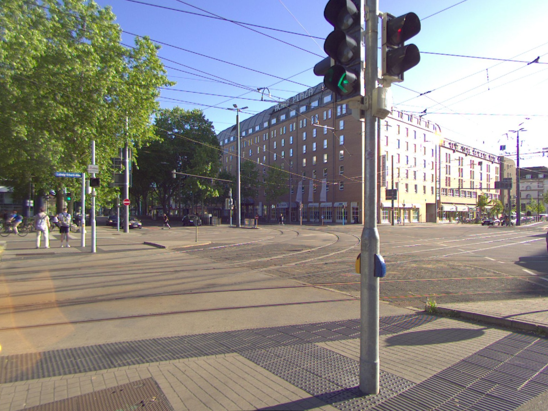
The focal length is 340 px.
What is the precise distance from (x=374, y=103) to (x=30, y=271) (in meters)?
10.3

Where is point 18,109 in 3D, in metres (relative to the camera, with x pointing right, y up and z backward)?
(-17.36, 6.28, -22.92)

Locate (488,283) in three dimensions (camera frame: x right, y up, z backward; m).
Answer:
(5.05, -1.75, -7.94)

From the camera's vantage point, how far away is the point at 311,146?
7074 centimetres

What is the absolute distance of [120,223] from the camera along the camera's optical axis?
136 ft

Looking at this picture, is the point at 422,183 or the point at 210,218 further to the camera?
the point at 422,183

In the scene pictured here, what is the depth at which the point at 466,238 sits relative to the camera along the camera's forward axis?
20820 millimetres

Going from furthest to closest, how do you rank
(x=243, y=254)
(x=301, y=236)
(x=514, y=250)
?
(x=301, y=236) > (x=514, y=250) > (x=243, y=254)

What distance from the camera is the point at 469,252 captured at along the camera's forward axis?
14.0 m

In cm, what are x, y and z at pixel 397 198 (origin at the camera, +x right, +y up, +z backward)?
(2476, 140, -6757)

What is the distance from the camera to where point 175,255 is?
12.6 m

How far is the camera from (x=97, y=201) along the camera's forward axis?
32.8 m

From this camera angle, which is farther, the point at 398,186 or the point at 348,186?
the point at 398,186

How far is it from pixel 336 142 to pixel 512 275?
57.4 meters

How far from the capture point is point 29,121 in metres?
28.4

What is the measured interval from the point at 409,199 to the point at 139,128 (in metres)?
56.6

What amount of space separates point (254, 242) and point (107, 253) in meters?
7.24

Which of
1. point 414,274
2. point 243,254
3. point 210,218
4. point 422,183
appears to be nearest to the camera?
point 414,274

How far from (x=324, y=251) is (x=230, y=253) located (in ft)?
12.9

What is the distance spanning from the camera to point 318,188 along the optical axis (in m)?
68.6

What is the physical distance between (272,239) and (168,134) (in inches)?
1771

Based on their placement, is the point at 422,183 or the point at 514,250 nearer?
the point at 514,250

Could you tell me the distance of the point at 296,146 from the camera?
245ft
